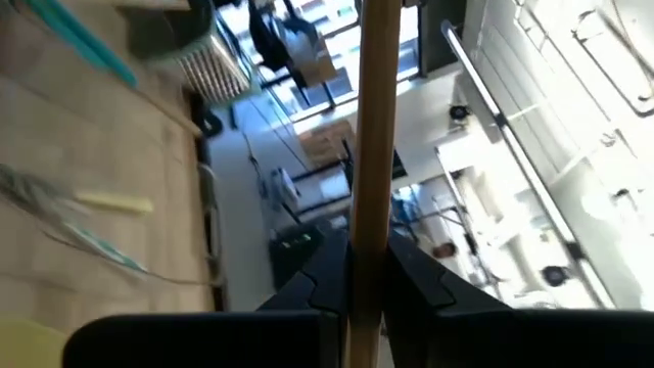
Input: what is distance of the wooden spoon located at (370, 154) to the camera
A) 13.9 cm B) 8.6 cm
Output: B
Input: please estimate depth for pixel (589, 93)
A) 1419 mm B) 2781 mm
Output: B
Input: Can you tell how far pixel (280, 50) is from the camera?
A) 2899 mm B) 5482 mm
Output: A
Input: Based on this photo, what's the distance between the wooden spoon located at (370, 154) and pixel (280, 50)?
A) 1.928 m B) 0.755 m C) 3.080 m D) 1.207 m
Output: C
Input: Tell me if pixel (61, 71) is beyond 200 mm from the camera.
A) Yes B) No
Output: A
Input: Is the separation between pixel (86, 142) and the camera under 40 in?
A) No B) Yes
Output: B
